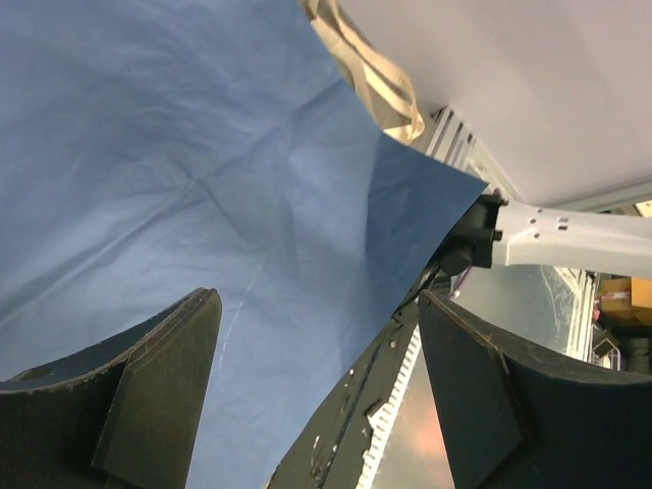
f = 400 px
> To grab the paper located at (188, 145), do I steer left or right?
The paper? left.
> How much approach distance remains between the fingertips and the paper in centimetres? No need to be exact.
It's 27 cm.
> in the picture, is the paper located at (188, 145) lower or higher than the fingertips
In the picture, the paper located at (188, 145) appears higher than the fingertips.
